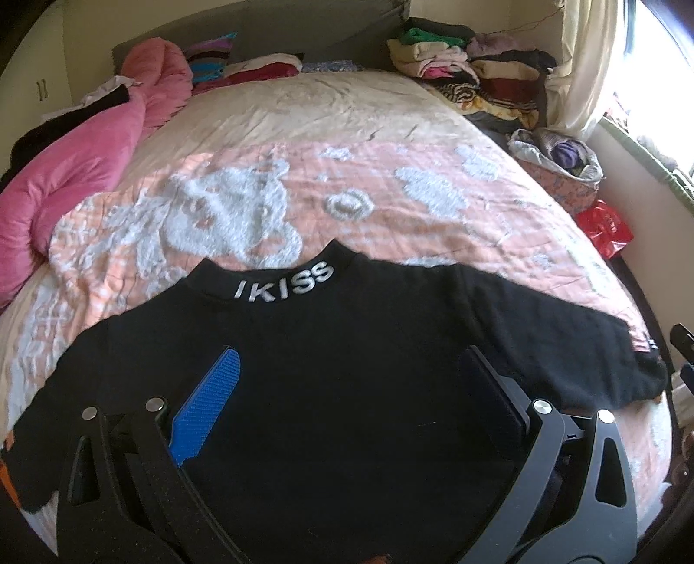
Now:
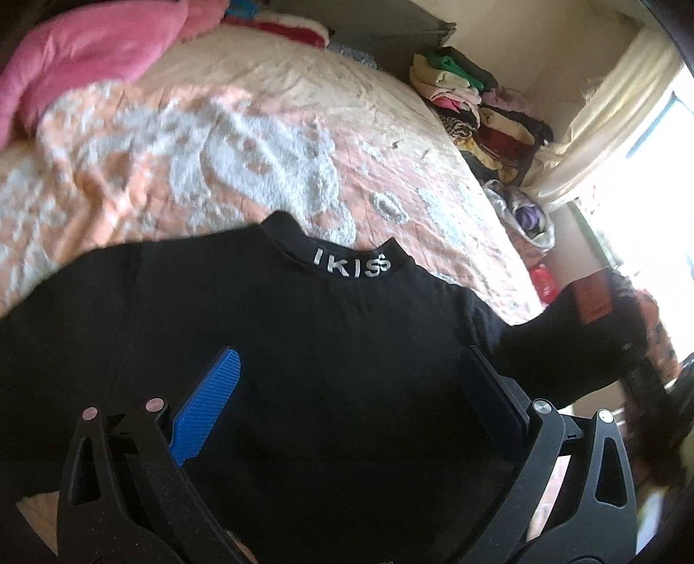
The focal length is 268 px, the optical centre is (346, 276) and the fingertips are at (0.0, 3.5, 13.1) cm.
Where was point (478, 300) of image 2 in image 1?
[480, 275]
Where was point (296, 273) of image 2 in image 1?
[217, 312]
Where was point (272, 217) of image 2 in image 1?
[197, 267]
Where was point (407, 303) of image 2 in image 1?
[354, 310]
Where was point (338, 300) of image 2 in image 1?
[263, 328]
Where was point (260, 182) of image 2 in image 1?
[205, 236]
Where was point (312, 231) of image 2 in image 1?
[249, 264]
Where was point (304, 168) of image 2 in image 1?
[250, 203]
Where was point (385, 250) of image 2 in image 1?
[326, 257]
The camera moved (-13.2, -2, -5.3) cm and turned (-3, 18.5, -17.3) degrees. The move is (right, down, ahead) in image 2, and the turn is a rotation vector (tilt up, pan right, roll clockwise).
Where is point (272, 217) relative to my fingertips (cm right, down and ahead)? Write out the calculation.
Same point in image 1: (197, 267)
Lens distortion: too large to triangulate
Estimated depth ≈ 22.4 cm
Right of the camera ≈ -6.5 cm
Down from the camera ≈ -5.2 cm
From the fingertips = (right, down, depth) − fingertips = (-6.5, -5.2, 22.4) − (0.0, 3.5, 13.1) = (-6.5, -8.7, 9.3) cm
Between the fingers? no
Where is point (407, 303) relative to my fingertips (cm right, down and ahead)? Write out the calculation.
Same point in image 1: (354, 310)
Lens distortion: small
Without the rotation = (354, 310) rotated by (3, -18.5, 17.3) degrees = (258, 285)
Parallax in x = 258 − 407 = -149 px
Pixels from centre = 258 − 346 = -88 px
Depth = (focal length × move right − pixels from centre × move ahead) / parallax = (268 × (-13.2) − (-88) × (-5.3)) / (-149) = (-3537.6 − 466.4) / (-149) = -4004 / (-149) = 26.9 cm
Right of the camera = (x − centre x) × depth / focal length = (407 − 346) × 26.9 / 268 = 6.1 cm
Down from the camera = (y − centre y) × depth / focal length = (303 − 276) × 26.9 / 268 = 2.7 cm
From the fingertips = (right, down, depth) − fingertips = (6.1, 2.7, 26.9) − (0.0, 3.5, 13.1) = (6.1, -0.8, 13.8) cm
Between the fingers? no
